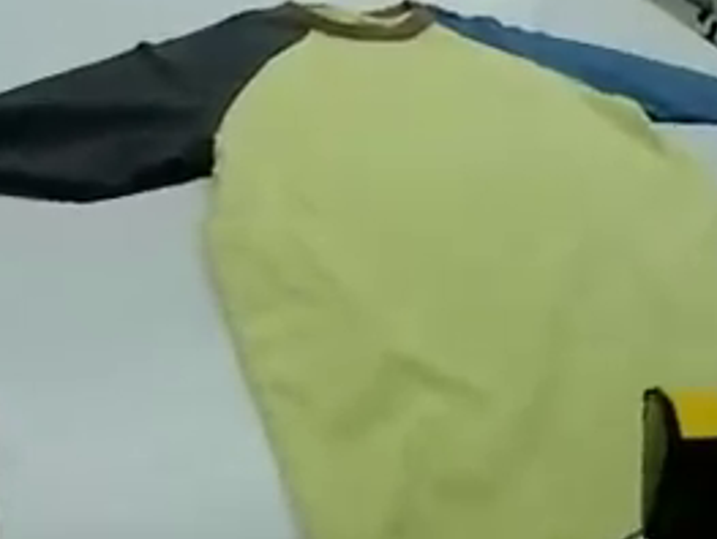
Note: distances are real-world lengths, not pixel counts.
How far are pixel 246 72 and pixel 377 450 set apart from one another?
26.0 cm

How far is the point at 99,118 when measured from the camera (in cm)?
29.5

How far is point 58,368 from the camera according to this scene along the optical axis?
0.661 ft

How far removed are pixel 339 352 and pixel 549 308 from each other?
0.351 ft

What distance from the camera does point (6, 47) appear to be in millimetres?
337

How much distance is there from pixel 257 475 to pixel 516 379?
11.4cm

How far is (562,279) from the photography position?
0.938 feet

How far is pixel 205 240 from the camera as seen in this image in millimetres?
260

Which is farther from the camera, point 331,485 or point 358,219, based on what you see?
point 358,219

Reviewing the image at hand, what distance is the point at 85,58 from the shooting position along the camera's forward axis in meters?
0.345

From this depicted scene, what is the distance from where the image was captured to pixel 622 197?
34.5 centimetres

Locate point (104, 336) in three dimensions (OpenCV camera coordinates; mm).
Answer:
(-101, 30, 217)

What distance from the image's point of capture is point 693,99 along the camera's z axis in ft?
1.568

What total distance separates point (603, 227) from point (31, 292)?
303 mm

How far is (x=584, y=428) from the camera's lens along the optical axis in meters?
0.228

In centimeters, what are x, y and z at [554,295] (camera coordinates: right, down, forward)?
(9.7, 1.6, 27.6)

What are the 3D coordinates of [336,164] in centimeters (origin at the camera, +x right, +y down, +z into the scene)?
(-1.2, -5.7, 30.8)

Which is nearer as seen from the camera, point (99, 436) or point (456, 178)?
point (99, 436)

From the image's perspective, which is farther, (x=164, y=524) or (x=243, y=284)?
(x=243, y=284)

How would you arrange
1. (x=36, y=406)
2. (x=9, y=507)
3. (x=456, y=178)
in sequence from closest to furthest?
(x=9, y=507)
(x=36, y=406)
(x=456, y=178)

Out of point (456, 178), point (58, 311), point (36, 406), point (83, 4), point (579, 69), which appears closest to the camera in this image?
point (36, 406)

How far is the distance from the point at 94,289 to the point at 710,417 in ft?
0.742
